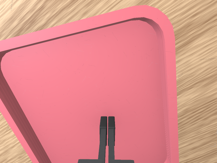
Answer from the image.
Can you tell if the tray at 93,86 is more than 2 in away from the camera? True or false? true
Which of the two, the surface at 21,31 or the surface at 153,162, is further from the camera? the surface at 153,162
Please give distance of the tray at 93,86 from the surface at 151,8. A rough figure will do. ~3 in
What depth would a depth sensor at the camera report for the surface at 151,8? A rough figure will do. ~3 in
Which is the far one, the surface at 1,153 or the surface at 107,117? the surface at 1,153
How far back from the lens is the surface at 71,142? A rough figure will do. ~5 in
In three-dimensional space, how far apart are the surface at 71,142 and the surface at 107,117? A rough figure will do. ~2 in
